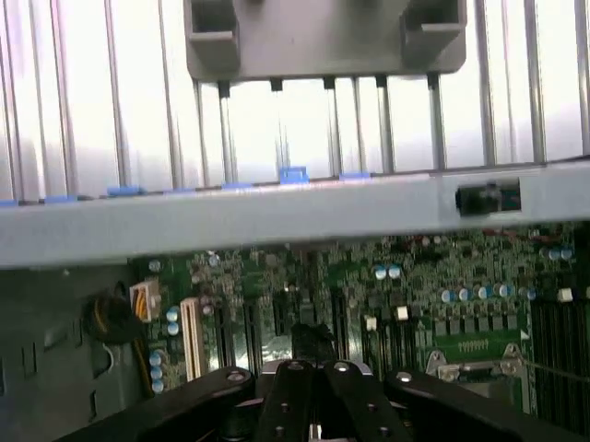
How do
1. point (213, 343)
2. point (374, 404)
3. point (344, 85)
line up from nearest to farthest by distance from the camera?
point (374, 404) < point (213, 343) < point (344, 85)

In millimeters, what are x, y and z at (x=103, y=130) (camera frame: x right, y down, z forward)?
(-142, -71, 268)

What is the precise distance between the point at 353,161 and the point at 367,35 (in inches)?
3.70

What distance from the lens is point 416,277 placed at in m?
0.26

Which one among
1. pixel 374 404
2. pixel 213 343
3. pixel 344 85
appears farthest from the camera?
pixel 344 85

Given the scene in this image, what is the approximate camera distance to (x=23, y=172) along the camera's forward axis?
265 millimetres

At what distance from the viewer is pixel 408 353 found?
10.09 inches

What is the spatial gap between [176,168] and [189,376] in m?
0.15

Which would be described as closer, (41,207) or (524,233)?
(41,207)

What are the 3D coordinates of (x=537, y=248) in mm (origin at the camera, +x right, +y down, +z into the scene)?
(176, 17, 259)

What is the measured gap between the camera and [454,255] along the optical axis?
0.844 feet

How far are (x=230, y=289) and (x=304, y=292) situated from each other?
5.2cm

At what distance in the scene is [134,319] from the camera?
213 mm

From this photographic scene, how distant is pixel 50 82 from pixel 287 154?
183mm

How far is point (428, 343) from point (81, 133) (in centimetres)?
29.6

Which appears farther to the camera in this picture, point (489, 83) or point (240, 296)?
point (489, 83)

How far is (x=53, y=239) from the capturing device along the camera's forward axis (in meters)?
0.10

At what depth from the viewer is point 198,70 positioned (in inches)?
10.43

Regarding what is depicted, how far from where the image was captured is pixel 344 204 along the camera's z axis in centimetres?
10.5

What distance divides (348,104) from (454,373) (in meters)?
0.21

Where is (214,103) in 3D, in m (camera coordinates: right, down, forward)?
(-0.060, -0.091, 0.271)

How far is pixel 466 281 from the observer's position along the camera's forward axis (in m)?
0.26
